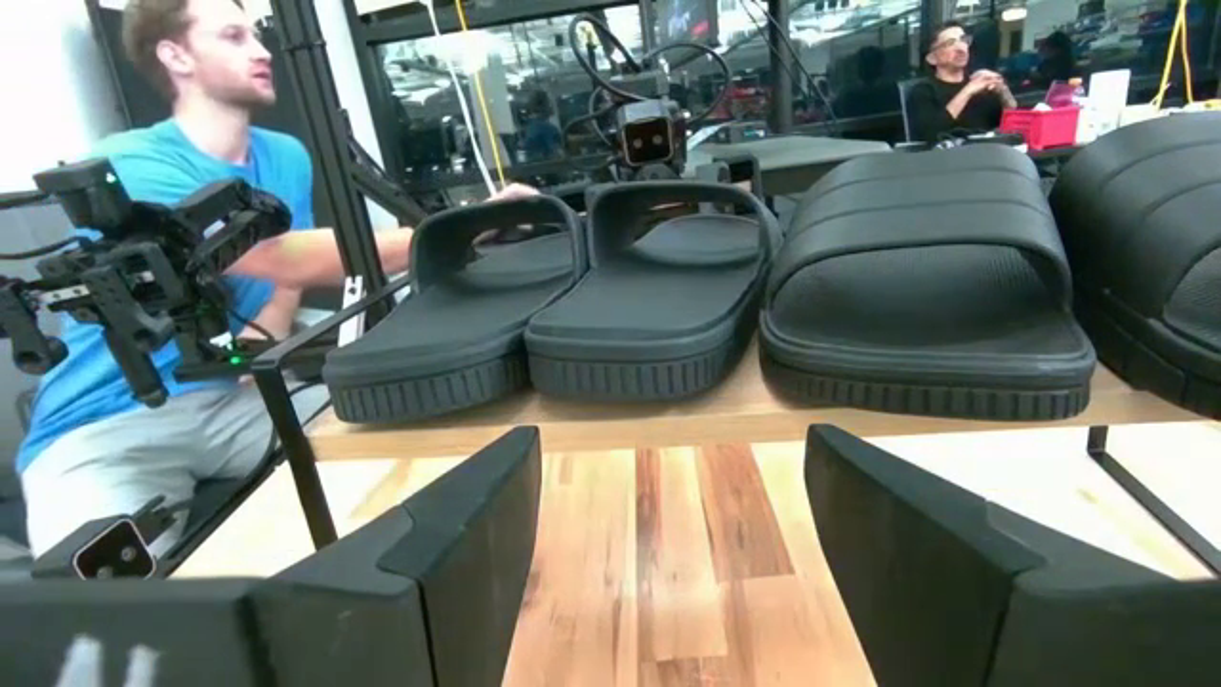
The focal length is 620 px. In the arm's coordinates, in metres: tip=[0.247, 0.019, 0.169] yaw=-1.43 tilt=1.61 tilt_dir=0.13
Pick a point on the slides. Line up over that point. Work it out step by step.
Slides: at (916, 268)
Going straight down, the gripper lands: below the image
Error right in the image: about 0.105 m
Error up in the image: about 0.140 m
Image right, in the arm's axes = (cos(yaw), sin(yaw)) = (cos(-1.43), sin(-1.43)) = (0.140, -0.990)
Image up, in the arm's axes = (-sin(yaw), cos(yaw)) = (0.990, 0.140)
Move = error right * image right + error up * image up = 0.105 * (0.140, -0.990) + 0.140 * (0.990, 0.140) = (0.153, -0.084) m
Goal = tip + move = (0.247, 0.019) + (0.153, -0.084) = (0.400, -0.065) m
Length of the move = sqrt(0.153^2 + (-0.084)^2) = 0.175 m
Lined up to begin with (within 0.02 m)? 0.175 >= 0.02, so no
